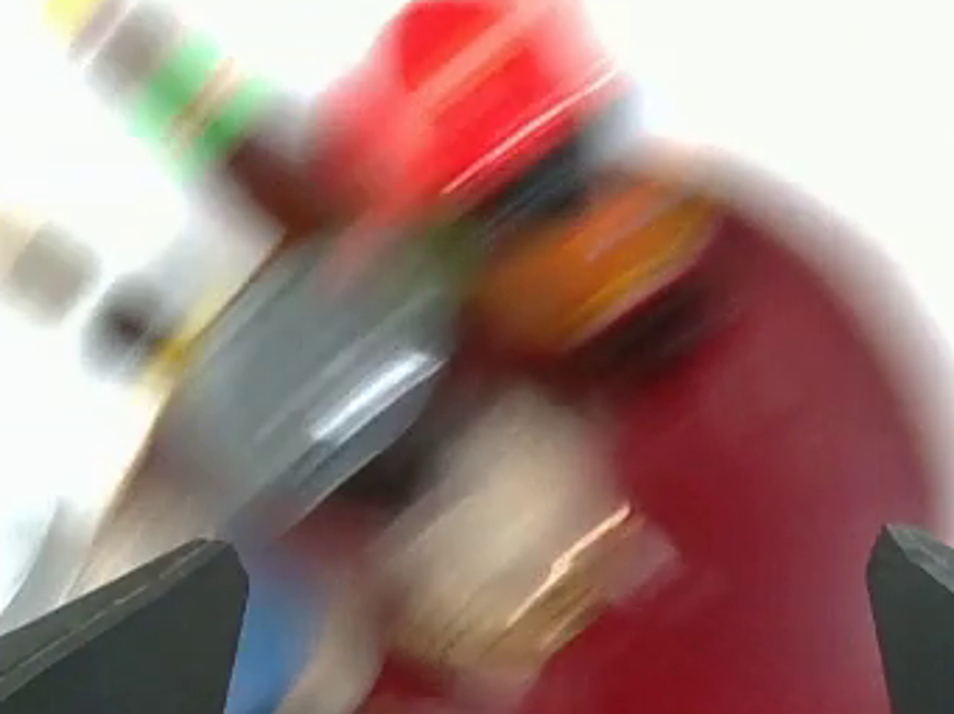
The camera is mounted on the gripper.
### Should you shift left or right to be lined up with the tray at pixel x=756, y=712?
Right, I think.

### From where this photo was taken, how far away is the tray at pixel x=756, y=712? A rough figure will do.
Around 320 millimetres.

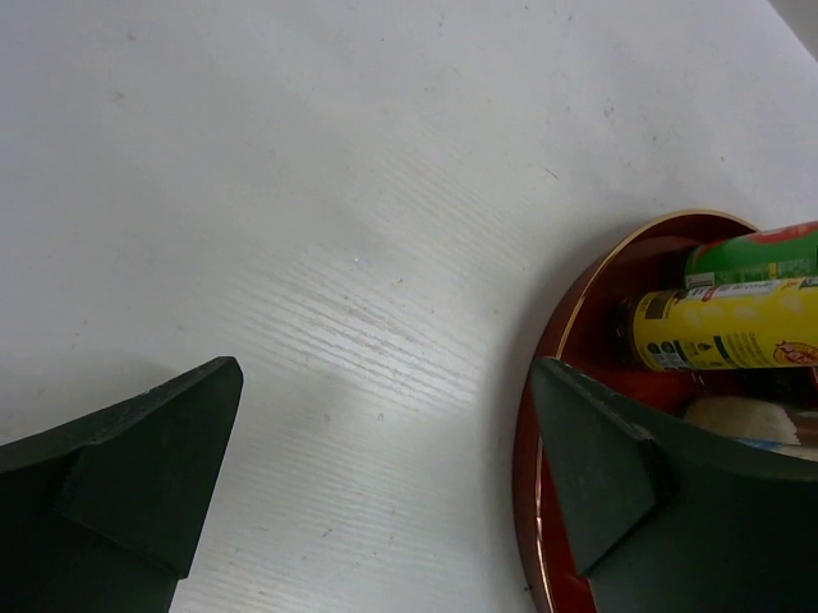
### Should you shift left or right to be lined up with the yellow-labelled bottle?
Right, I think.

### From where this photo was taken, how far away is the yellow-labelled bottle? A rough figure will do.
Around 222 millimetres.

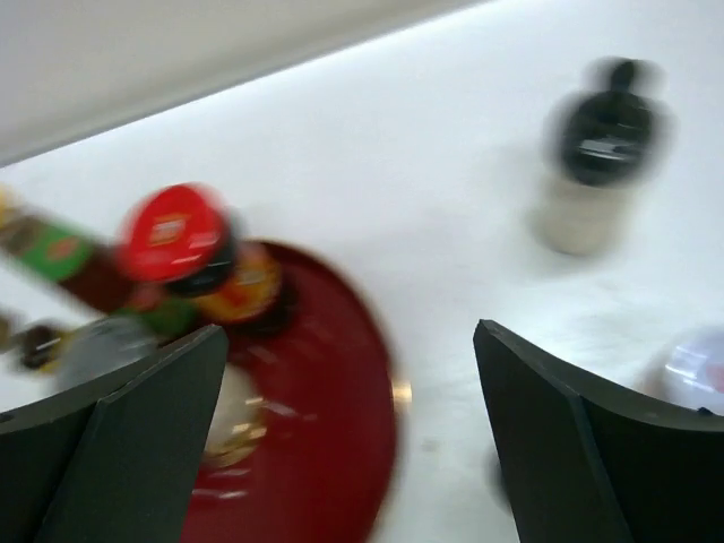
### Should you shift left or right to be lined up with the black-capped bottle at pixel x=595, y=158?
Right, I think.

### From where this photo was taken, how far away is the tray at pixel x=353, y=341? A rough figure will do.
Around 352 millimetres.

